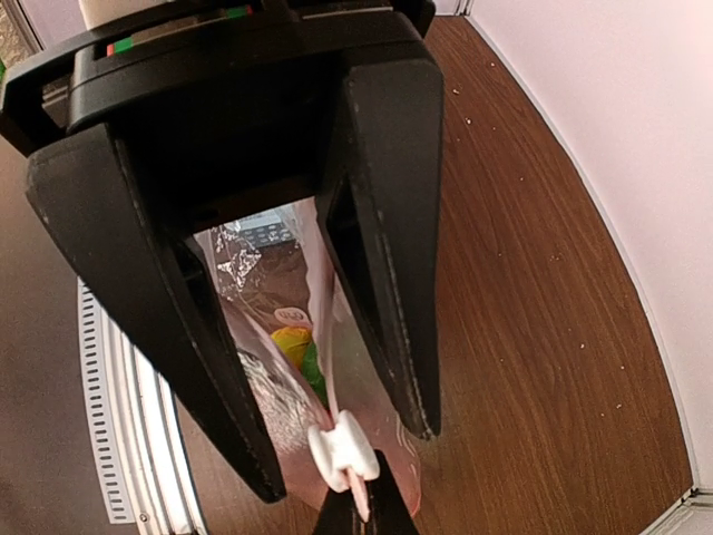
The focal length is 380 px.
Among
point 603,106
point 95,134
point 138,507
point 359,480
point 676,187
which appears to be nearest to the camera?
point 95,134

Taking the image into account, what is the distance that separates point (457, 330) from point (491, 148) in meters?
0.32

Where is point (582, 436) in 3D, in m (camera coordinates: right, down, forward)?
(0.299, 0.232, 0.418)

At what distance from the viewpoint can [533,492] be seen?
1.266 feet

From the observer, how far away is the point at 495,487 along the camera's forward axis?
1.269 ft

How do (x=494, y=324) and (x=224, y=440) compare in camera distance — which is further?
(x=494, y=324)

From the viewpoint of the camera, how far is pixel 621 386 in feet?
1.47

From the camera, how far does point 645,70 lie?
41.3cm

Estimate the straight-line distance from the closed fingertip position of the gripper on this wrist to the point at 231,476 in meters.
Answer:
0.36

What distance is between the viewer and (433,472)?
1.283 feet

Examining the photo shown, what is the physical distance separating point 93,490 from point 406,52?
535mm

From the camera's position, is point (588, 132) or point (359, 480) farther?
point (588, 132)

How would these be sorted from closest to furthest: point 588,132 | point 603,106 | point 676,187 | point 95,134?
1. point 95,134
2. point 676,187
3. point 603,106
4. point 588,132

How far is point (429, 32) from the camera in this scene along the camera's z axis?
71.1 centimetres

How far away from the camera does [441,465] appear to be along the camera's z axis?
39.5cm

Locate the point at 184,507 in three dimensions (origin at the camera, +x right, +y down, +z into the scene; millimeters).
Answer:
(-205, 279, 341)

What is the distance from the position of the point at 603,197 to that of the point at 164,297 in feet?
2.33

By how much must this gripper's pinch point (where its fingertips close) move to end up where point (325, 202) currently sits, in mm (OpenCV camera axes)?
(-11, -71, 7)

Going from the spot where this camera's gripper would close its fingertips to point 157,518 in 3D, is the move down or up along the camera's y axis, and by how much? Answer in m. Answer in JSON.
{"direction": "down", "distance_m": 0.242}

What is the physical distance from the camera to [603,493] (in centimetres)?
38.6

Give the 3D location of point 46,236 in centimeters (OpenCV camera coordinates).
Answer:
(-49.1, -4.4, 44.4)

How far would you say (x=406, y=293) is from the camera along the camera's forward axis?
6.8cm

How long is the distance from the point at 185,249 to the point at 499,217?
0.52m

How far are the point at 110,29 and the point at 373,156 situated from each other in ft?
0.19

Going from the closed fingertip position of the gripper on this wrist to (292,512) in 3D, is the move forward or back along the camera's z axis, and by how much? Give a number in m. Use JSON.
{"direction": "forward", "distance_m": 0.265}

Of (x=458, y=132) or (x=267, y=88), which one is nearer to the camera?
(x=267, y=88)
